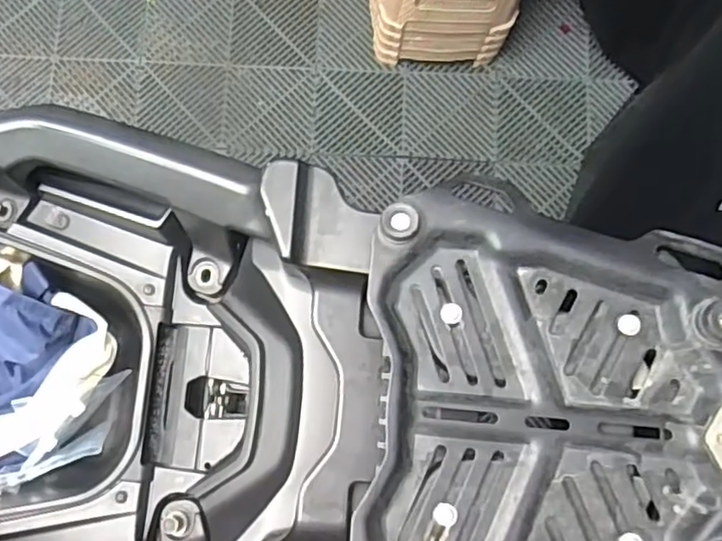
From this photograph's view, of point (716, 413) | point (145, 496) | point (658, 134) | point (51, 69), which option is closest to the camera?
point (716, 413)

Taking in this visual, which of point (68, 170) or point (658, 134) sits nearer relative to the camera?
point (68, 170)

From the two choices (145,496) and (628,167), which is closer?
(145,496)

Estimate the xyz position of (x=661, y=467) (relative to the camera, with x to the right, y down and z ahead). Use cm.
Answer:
(17.0, 11.4, 39.7)

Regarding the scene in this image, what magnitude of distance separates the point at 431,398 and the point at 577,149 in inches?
46.72

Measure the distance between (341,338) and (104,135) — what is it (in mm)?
232

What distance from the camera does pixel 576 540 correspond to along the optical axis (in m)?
0.387

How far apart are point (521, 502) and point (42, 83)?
143.3 centimetres

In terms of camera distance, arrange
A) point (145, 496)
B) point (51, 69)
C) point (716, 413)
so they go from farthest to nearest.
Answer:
point (51, 69), point (145, 496), point (716, 413)

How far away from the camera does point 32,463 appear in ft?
1.763

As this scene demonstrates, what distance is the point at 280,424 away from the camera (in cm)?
45.1

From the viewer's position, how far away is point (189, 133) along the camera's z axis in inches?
56.46

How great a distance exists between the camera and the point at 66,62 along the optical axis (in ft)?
4.690

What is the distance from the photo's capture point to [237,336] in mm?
488

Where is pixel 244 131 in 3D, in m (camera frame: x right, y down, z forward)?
(-0.267, -0.311, 1.439)

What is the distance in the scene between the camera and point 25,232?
0.504 meters

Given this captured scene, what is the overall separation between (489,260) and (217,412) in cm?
24.3

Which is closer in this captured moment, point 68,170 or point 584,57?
point 68,170

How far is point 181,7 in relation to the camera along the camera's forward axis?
148.5 centimetres

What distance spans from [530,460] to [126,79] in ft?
4.406

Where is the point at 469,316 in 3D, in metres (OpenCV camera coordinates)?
(0.065, 0.029, 0.418)

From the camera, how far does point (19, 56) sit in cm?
142.2

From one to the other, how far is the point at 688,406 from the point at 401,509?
0.177 m
